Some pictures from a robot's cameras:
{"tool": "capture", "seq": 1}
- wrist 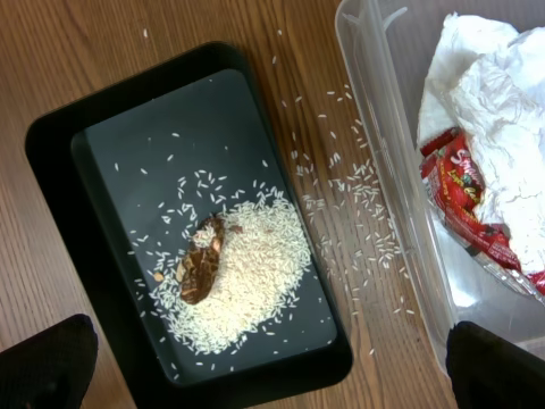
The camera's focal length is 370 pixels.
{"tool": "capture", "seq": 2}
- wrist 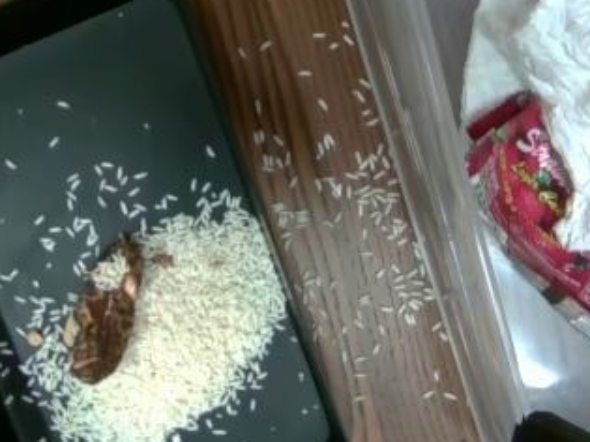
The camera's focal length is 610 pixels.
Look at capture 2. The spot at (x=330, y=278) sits 309 mm from the camera.
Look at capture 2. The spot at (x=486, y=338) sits 314 mm from the camera.
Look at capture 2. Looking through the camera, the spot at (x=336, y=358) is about 316 mm away.
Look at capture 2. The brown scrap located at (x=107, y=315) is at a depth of 286 mm.
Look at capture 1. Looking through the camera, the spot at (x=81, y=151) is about 314 mm away.
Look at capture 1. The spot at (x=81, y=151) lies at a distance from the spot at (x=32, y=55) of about 90 mm.
